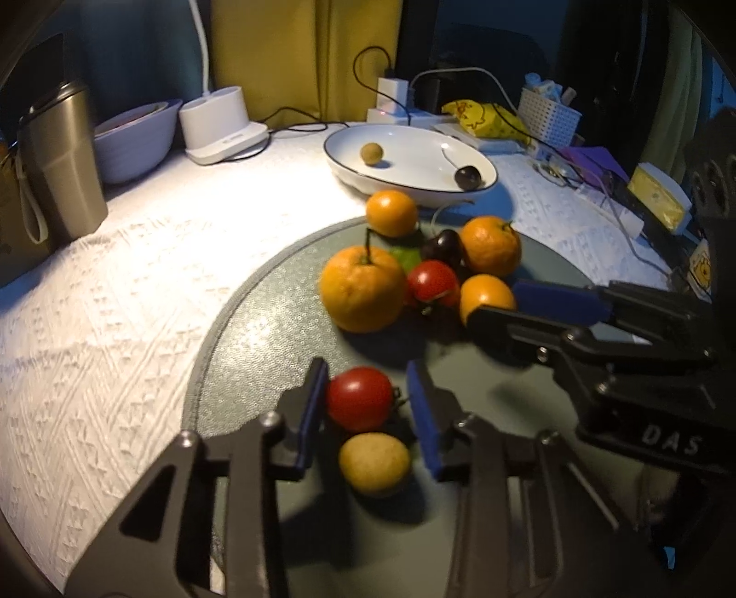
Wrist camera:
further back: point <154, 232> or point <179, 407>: Point <154, 232>
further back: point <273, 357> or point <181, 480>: Point <273, 357>
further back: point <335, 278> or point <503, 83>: Point <503, 83>
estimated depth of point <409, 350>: 142 mm
